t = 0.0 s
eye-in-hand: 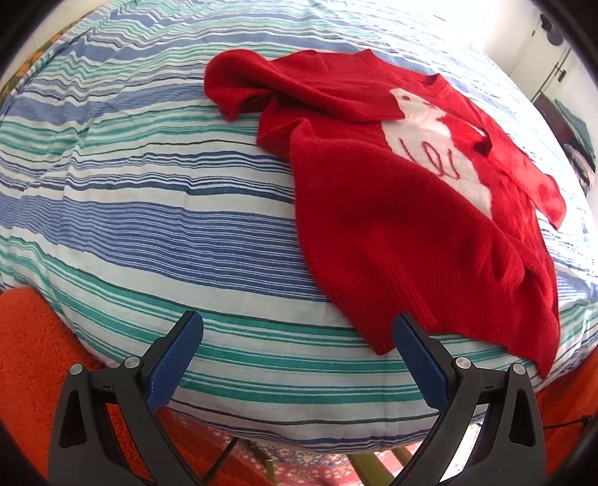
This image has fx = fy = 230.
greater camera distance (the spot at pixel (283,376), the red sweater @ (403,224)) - The red sweater @ (403,224)
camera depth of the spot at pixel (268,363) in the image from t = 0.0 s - 128 millimeters
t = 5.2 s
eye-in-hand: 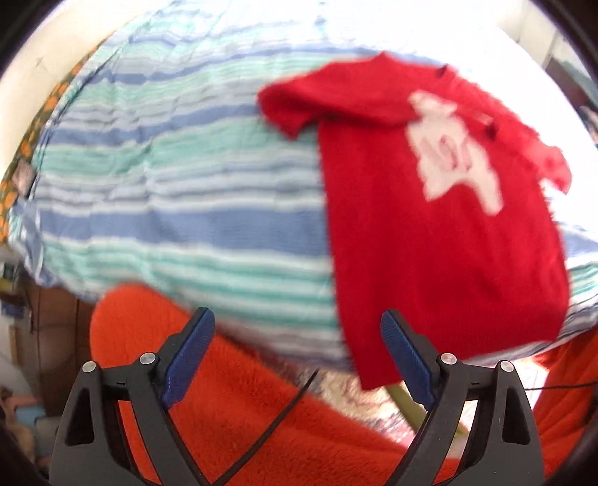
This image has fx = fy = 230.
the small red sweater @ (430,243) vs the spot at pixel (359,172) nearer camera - The small red sweater @ (430,243)
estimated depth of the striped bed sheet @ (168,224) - 282 millimeters
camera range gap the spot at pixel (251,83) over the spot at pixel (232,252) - 84 millimeters
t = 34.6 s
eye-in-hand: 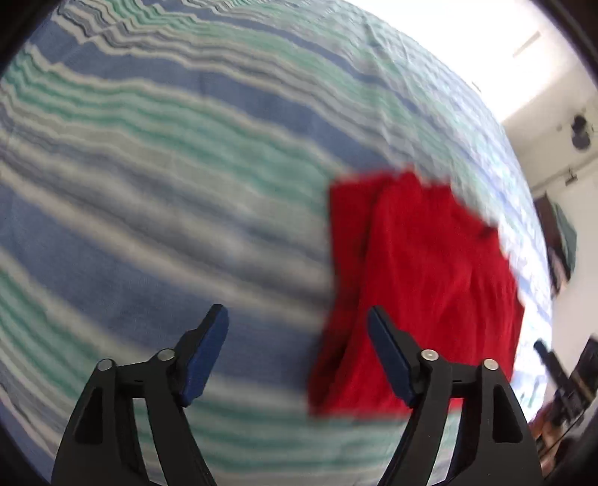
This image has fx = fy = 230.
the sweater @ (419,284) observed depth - 177 millimeters
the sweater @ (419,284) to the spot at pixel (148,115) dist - 266 millimeters
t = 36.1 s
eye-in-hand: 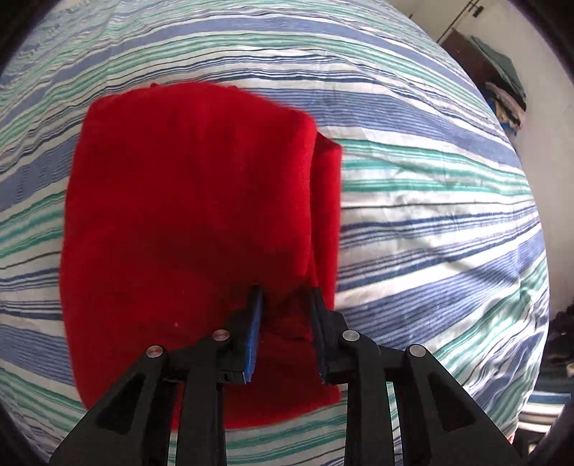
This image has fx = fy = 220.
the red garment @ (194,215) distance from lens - 108 millimeters
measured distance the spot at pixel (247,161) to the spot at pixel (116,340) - 129 millimeters
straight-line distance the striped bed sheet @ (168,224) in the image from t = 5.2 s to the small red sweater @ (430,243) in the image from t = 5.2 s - 319 millimeters
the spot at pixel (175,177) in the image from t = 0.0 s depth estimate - 175 millimeters
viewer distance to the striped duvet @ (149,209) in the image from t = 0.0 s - 160 millimeters
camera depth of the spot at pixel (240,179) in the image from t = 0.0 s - 179 millimeters
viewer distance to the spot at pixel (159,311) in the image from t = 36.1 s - 104 millimeters
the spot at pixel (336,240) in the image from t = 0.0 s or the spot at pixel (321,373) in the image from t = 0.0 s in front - The spot at pixel (321,373) in the image from t = 0.0 s
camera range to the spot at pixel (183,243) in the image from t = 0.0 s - 152 millimeters
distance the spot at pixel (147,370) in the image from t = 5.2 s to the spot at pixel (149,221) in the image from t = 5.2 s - 296 millimeters
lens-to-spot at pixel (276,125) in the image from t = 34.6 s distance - 177 millimeters
